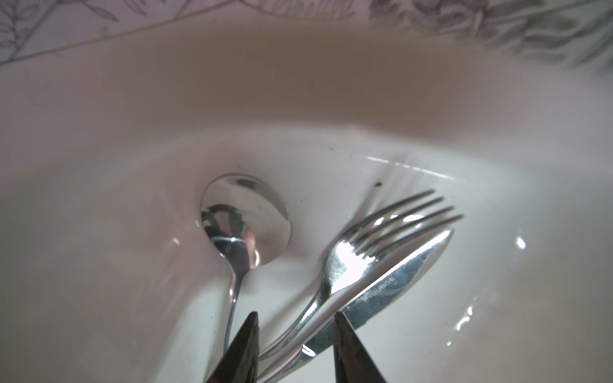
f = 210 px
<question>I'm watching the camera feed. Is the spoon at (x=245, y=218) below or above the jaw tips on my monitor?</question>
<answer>Above.</answer>
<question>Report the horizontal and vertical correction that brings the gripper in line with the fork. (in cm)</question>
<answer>Right: 3.0 cm / up: 3.1 cm.</answer>
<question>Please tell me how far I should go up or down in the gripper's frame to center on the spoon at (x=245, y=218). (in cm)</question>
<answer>Up: 4.1 cm.</answer>
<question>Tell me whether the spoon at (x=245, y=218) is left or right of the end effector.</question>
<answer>Left.</answer>
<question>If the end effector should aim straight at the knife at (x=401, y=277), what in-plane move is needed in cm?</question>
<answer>Right: 4.8 cm / up: 1.5 cm.</answer>
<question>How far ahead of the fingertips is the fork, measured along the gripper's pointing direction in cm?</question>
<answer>Approx. 1.3 cm.</answer>
